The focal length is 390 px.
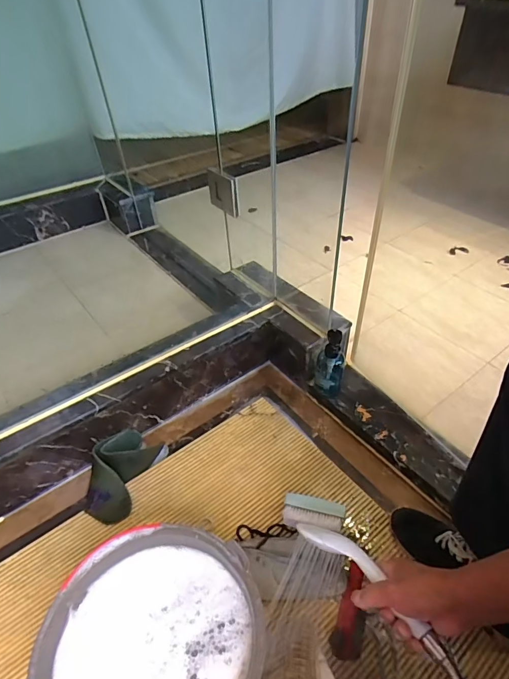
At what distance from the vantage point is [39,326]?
1276mm

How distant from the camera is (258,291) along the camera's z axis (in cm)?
109.0

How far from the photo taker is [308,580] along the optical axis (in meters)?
0.646

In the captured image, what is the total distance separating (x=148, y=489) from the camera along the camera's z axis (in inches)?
32.26

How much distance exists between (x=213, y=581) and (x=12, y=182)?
168.7cm

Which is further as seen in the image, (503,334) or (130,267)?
(130,267)

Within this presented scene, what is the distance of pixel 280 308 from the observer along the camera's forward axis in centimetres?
102.8

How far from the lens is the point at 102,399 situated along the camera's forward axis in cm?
83.7

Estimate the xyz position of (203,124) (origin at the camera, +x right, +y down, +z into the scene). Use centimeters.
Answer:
(-19.7, -85.5, 168.2)

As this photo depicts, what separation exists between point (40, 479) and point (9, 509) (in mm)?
81

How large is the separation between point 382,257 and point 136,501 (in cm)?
112.5

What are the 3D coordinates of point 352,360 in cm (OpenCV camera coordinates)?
(27.0, 6.3, 105.8)

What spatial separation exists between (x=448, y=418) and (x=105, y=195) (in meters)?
1.522

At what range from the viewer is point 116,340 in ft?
3.918

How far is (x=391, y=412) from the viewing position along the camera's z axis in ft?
3.084

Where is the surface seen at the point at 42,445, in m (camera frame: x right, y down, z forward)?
(-0.409, 0.211, 0.776)

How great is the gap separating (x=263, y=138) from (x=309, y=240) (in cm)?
76.3

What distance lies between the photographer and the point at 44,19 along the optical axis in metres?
1.456

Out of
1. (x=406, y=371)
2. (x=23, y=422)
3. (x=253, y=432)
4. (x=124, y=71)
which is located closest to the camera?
(x=23, y=422)

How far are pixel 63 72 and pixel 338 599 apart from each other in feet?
6.142

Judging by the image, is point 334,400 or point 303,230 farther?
point 303,230

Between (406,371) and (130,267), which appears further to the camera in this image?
(130,267)

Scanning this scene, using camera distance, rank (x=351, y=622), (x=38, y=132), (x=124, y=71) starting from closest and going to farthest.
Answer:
(x=351, y=622)
(x=124, y=71)
(x=38, y=132)
